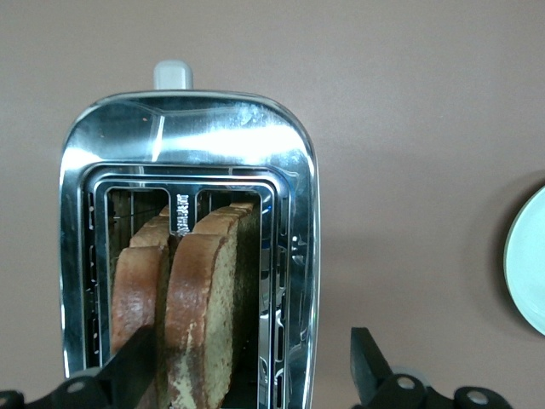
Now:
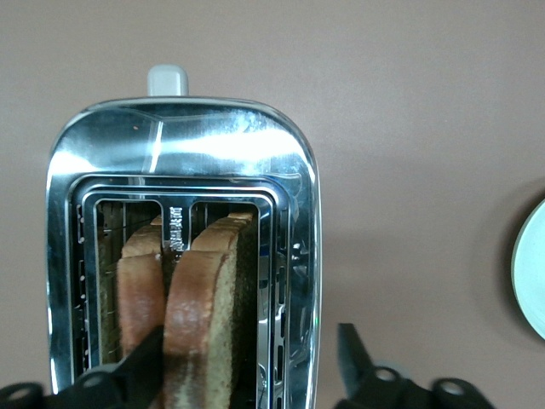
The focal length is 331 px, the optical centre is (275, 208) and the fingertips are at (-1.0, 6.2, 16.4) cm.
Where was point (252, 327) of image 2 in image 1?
[254, 313]
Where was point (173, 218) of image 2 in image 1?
[180, 205]
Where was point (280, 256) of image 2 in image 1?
[280, 245]
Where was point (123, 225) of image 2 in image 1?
[130, 213]
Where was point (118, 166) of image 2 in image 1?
[128, 156]
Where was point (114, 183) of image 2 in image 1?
[124, 172]
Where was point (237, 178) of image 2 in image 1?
[240, 167]
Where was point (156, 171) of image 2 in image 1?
[164, 160]
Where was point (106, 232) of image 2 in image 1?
[115, 219]
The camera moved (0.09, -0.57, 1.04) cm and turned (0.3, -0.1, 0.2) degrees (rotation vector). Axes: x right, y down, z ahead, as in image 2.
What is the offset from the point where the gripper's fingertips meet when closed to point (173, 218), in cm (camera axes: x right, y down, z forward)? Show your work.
In image 1: (180, 205)
Lens distortion: small
Without the rotation = (180, 205) rotated by (-0.3, 0.1, -0.2) degrees = (181, 207)
Shift in y = 207 - 218 = -11 px
Pixels from centre = 207 - 208 = -1 px
Depth = (focal length * move down - pixels from centre * move ahead) / shift = (331 * (-0.57) - (-1) * 1.04) / (-11) = (-188.67 - (-1.04)) / (-11) = -187.63 / (-11) = 17.1 cm
Right of the camera = (x - centre x) * depth / focal length = (173 - 275) * 17.1 / 331 = -5.3 cm
Down from the camera = (y - centre y) * depth / focal length = (218 - 208) * 17.1 / 331 = 0.5 cm
Offset = (right, down, depth) - fingertips = (-5.3, 0.5, 17.1) - (-1.0, 6.2, 16.4) = (-4.3, -5.7, 0.7) cm
Would the fingertips close on that exact spot? no
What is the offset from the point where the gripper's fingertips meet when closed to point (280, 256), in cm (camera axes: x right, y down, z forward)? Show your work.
In image 1: (280, 245)
Lens distortion: small
Without the rotation = (280, 245) rotated by (-0.3, 0.1, -0.2) degrees = (281, 247)
Shift in y = 247 - 256 = -9 px, too small to triangulate
Depth by eye ≈ 17.7 cm
Right of the camera = (x - centre x) * depth / focal length = (280 - 275) * 17.7 / 331 = 0.3 cm
Down from the camera = (y - centre y) * depth / focal length = (256 - 208) * 17.7 / 331 = 2.6 cm
Offset = (right, down, depth) - fingertips = (0.3, 2.6, 17.7) - (-1.0, 6.2, 16.4) = (1.3, -3.6, 1.3) cm
Would the fingertips close on that exact spot? no
